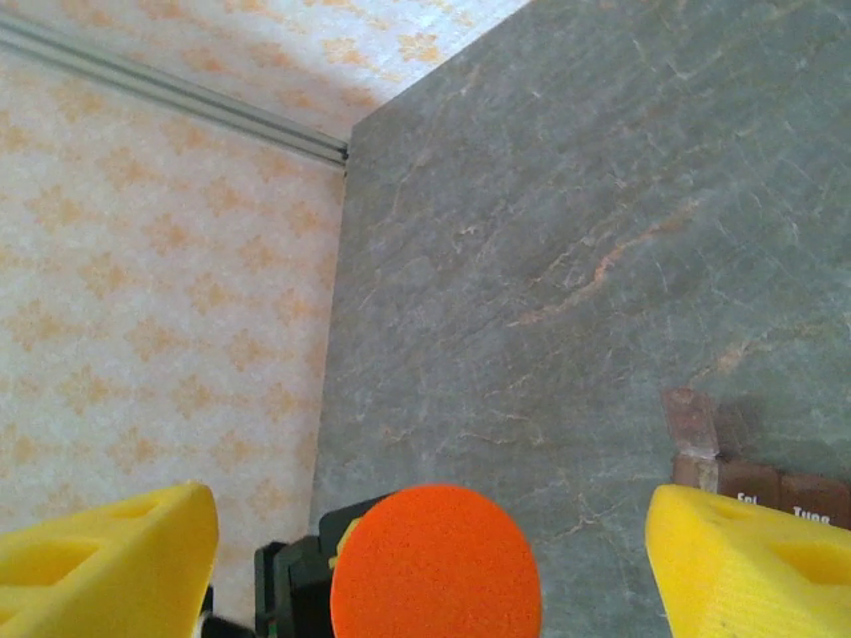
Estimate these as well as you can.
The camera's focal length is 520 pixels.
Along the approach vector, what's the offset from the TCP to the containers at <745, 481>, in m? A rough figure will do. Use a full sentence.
Along the tool axis, the containers at <745, 481> sit beyond the tool tip by 0.14 m.
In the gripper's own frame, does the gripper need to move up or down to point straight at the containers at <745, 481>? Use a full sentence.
For pointing at the containers at <745, 481>, the required vertical shift in gripper coordinates is down.
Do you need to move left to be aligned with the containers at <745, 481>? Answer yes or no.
No
